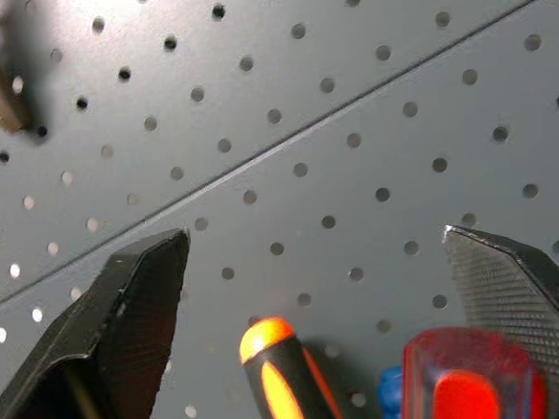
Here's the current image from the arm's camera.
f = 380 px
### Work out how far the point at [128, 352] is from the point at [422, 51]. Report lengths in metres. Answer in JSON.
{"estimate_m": 0.173}

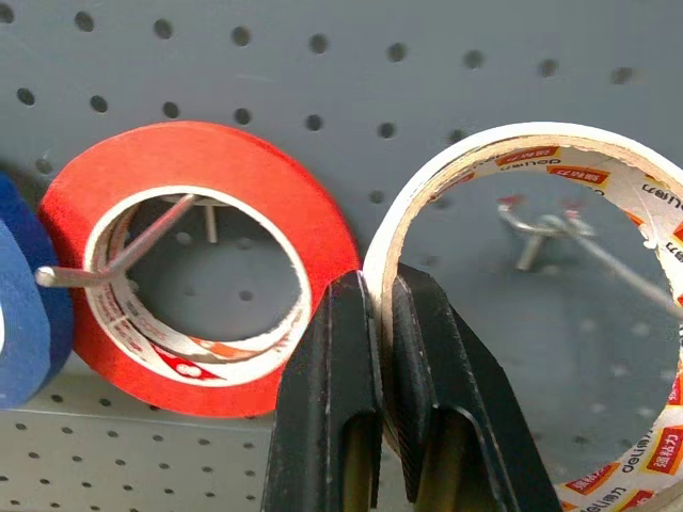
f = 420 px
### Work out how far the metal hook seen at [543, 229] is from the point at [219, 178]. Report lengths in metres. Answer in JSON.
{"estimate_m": 0.110}

